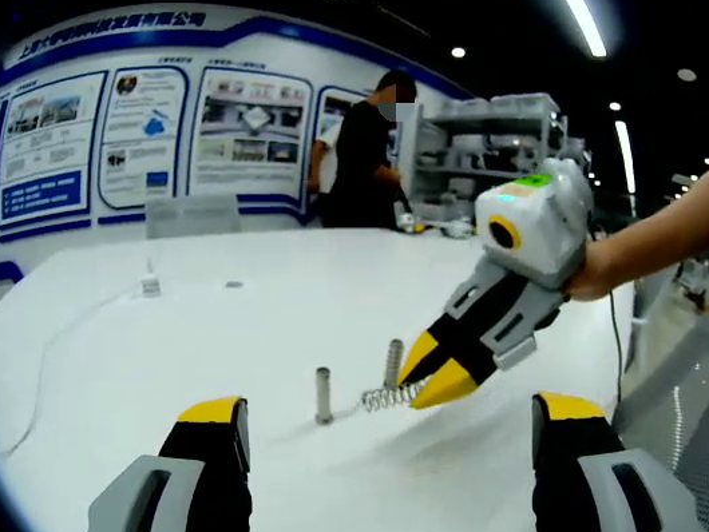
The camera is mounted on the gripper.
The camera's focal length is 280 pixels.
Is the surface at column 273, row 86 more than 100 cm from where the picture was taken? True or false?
True
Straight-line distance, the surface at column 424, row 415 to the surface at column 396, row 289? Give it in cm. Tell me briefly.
35.3 cm
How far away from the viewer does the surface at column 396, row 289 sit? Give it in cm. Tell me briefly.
58.0 cm from the camera.
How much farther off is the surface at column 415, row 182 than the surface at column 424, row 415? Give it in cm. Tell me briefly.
273.1 cm, approximately.
